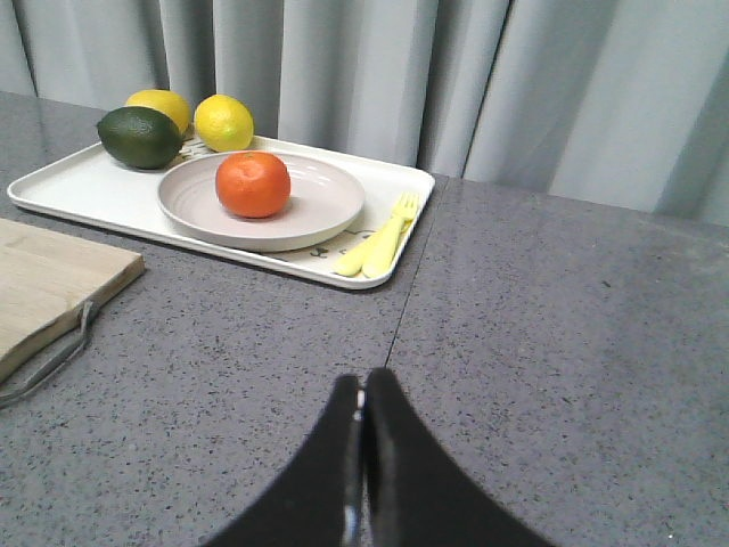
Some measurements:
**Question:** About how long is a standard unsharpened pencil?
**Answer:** A standard unsharpened pencil is about 19 centimetres long.

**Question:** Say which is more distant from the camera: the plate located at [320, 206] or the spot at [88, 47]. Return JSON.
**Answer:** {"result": "spot at [88, 47]"}

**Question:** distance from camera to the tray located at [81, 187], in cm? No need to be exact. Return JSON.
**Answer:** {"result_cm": 58}

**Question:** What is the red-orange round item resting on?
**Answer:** It is resting on the round, pale pinkish dish.

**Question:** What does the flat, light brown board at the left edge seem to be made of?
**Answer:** Wood, by the look of it.

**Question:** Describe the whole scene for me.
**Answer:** A speckled grey surface holds a white tray with a round pinkish dish, a red-orange round item, yellow and dark green produce-like items, and yellow utensils. A light brown board and a grey utensil-like object are at the left edge. Pale vertical panels or curtains stand behind, and a dark gripper shows at the bottom.

